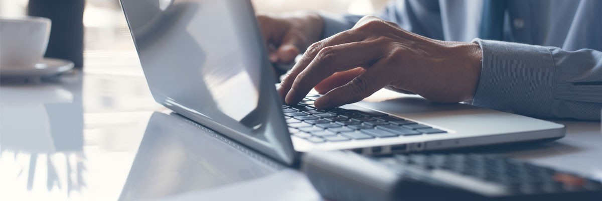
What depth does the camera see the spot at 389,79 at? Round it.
That's 79 cm.

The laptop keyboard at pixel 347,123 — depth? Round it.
Looks like 70 cm.

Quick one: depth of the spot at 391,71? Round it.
Looks like 79 cm.

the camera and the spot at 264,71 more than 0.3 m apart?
yes

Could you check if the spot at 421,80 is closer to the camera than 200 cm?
yes

